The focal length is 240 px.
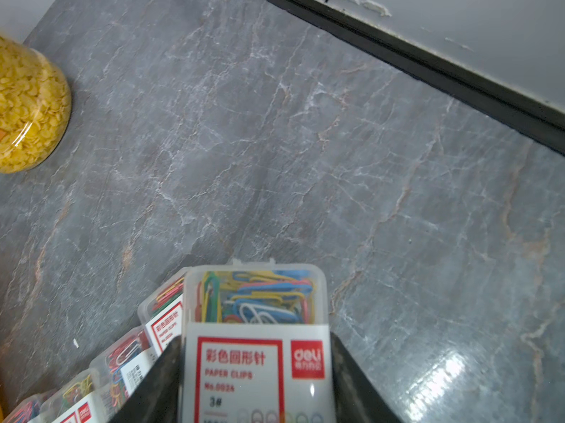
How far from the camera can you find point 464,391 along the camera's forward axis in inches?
5.79

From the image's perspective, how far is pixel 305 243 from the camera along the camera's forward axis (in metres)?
0.177

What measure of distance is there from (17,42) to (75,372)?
307mm

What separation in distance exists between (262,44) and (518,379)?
0.915 ft

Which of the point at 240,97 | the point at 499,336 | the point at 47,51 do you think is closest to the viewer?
the point at 499,336

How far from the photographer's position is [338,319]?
0.539 feet

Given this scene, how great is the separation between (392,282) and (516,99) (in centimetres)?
13.8

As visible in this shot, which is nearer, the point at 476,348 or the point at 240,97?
the point at 476,348

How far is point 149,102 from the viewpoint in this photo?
23.2 centimetres

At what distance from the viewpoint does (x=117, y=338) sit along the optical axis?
0.619 ft

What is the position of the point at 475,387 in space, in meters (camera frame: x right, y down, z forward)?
(0.105, 0.091, 0.147)

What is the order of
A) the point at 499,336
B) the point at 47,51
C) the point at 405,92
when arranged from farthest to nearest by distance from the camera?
the point at 47,51 > the point at 405,92 > the point at 499,336

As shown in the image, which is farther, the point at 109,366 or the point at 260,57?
the point at 260,57

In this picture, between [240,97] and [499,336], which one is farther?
[240,97]

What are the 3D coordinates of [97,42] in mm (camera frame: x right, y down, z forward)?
(-228, -193, 267)

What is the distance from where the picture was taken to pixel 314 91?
20.0cm

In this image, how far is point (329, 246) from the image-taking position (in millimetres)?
174

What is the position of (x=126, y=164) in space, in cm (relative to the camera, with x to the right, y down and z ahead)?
(-15.7, -4.4, 22.2)

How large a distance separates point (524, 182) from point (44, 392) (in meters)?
0.381

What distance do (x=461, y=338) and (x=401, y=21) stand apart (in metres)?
0.245

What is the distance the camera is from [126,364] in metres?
0.163

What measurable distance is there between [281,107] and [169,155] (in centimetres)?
11.1

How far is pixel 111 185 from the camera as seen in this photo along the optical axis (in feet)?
0.723
